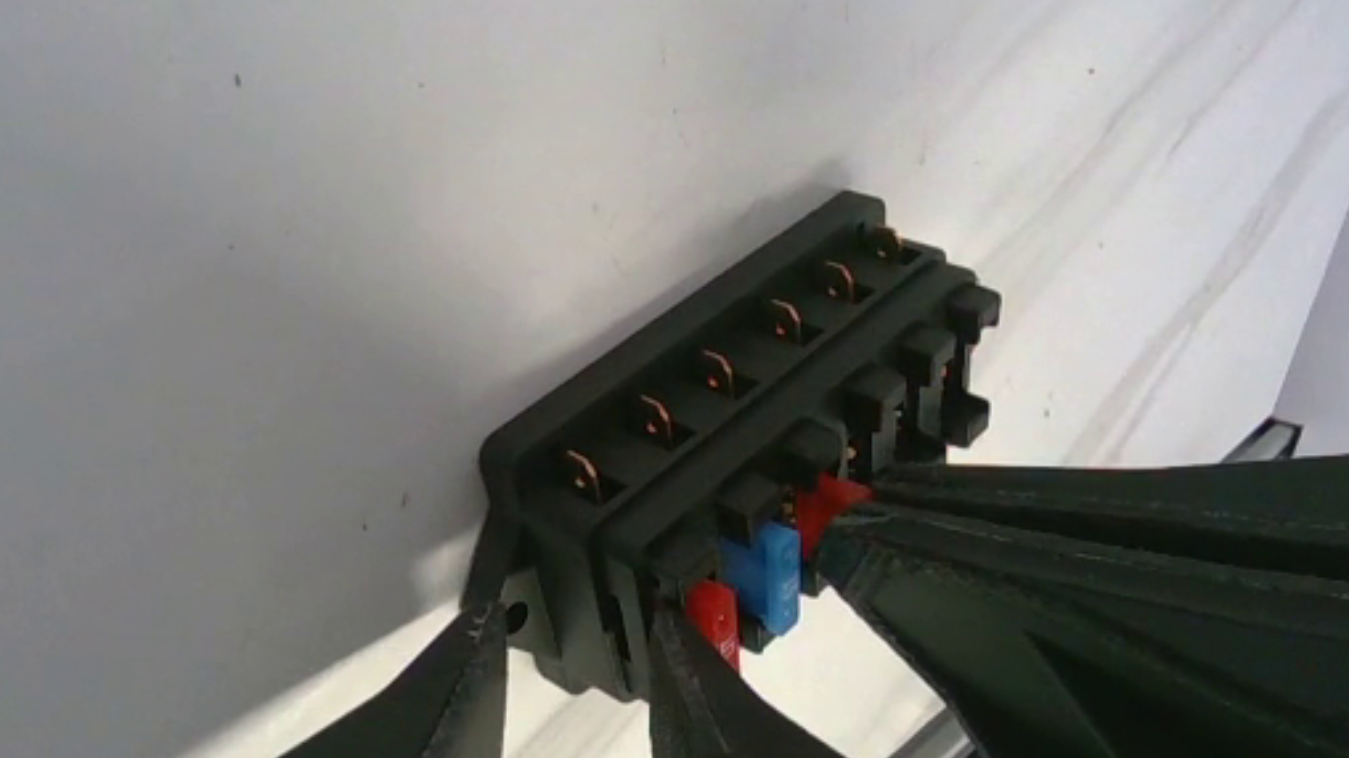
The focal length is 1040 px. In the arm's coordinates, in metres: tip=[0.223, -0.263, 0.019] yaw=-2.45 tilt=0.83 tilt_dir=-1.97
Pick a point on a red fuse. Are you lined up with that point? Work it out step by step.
Red fuse: pixel (714, 608)
Spot straight below the gripper: (536, 616)
Offset right in the image ≈ 0.006 m
Offset up in the image ≈ 0.013 m
Image right, in the arm's axes = (cos(yaw), sin(yaw)) = (cos(-2.45), sin(-2.45)) = (-0.770, -0.638)
Image up, in the arm's axes = (-sin(yaw), cos(yaw)) = (0.638, -0.770)
Move = offset right * image right + offset up * image up = 0.006 * (-0.770, -0.638) + 0.013 * (0.638, -0.770) = (0.004, -0.014) m
Target = tip + move = (0.223, -0.263) + (0.004, -0.014) = (0.227, -0.277) m
Distance to move = sqrt(0.004^2 + (-0.014)^2) = 0.015 m
Lined up (within 0.02 m)? 0.015 < 0.02, so yes
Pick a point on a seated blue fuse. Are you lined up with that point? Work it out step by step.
Seated blue fuse: pixel (761, 568)
Spot straight below the gripper: (536, 616)
Offset right in the image ≈ 0.019 m
Offset up in the image ≈ 0.012 m
Image right, in the arm's axes = (cos(yaw), sin(yaw)) = (cos(-2.45), sin(-2.45)) = (-0.770, -0.638)
Image up, in the arm's axes = (-sin(yaw), cos(yaw)) = (0.638, -0.770)
Move = offset right * image right + offset up * image up = 0.019 * (-0.770, -0.638) + 0.012 * (0.638, -0.770) = (-0.007, -0.021) m
Target = tip + move = (0.223, -0.263) + (-0.007, -0.021) = (0.216, -0.284) m
Distance to move = sqrt((-0.007)^2 + (-0.021)^2) = 0.022 m
Lined up (within 0.02 m)? 0.022 >= 0.02, so no
